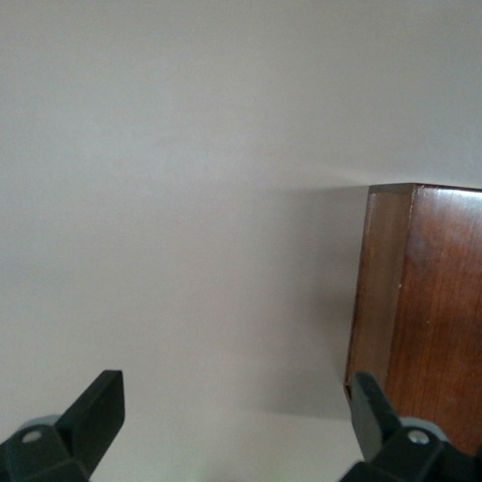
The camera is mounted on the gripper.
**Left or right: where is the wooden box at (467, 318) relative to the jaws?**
right

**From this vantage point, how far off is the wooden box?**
approx. 433 mm

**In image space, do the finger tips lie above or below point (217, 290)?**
below

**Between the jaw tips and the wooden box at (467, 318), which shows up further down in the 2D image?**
the jaw tips

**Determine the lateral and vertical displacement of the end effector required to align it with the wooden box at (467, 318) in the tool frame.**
240 mm right, 44 mm down

